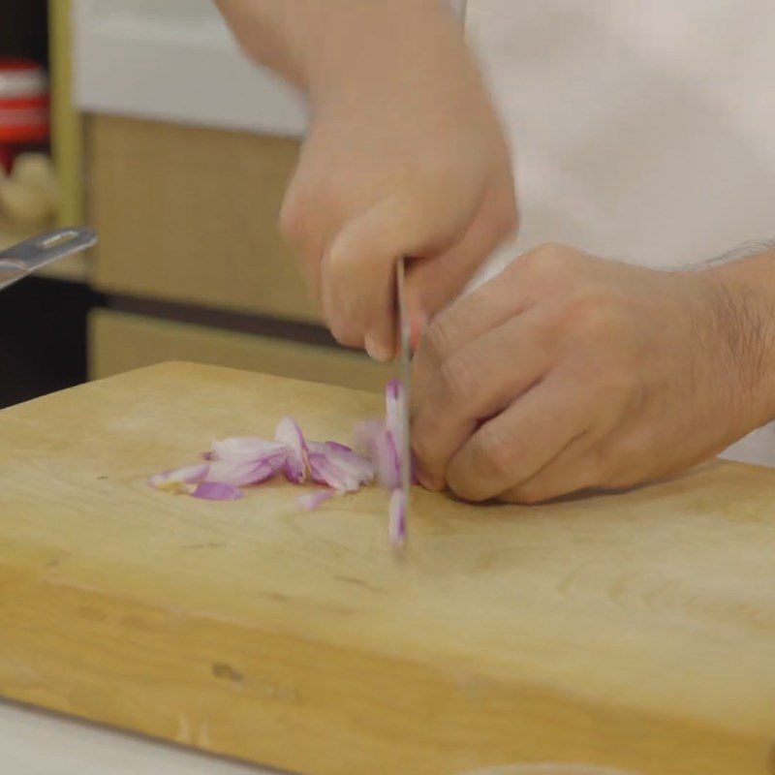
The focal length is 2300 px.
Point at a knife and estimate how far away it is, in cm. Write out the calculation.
Pixel: (404, 404)
Opposite edges: (402, 259), (404, 543)
Size in pixels = √((404 - 402)² + (543 - 259)²) = 284 px
True size ≈ 11.5 cm
Depth = focal length · true size / size in pixels = 2300 · 11.5 / 284 = 93.1 cm
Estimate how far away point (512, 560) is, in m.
0.929
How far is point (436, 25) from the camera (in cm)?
107.2
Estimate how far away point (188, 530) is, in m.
0.937
